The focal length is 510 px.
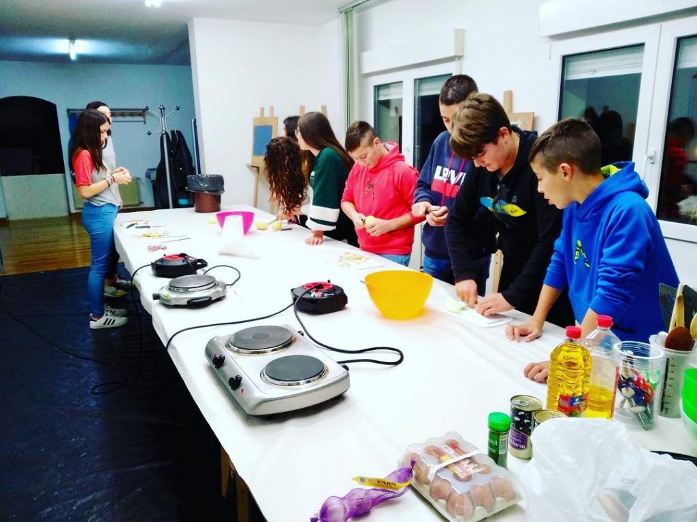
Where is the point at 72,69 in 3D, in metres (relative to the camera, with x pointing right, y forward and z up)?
(-4.30, 7.89, 2.99)

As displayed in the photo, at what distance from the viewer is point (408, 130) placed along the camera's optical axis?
438cm

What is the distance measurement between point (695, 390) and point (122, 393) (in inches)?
96.8

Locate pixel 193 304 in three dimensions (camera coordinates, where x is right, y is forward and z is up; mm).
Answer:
(-493, 1611, -140)

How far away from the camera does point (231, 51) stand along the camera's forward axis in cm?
522

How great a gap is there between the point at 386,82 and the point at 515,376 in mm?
3949

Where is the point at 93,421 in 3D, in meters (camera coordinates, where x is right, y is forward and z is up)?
(-1.16, 2.29, -0.73)

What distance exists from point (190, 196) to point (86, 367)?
3324mm

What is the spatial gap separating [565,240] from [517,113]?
6.77 feet

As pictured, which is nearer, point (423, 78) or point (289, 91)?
point (423, 78)

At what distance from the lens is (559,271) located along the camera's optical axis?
139 cm

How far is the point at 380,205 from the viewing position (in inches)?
93.0

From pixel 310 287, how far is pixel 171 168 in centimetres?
494

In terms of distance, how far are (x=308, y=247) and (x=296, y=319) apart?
3.37 feet

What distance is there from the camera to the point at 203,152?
5.37 metres

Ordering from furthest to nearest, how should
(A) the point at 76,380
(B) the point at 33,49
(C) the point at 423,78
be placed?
1. (B) the point at 33,49
2. (C) the point at 423,78
3. (A) the point at 76,380

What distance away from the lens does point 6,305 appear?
3.84 metres

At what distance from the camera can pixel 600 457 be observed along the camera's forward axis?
2.06 ft

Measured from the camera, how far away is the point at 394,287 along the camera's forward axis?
1.44m

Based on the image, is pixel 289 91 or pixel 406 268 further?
pixel 289 91

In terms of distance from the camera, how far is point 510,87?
3266mm

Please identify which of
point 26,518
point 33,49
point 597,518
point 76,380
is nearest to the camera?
point 597,518
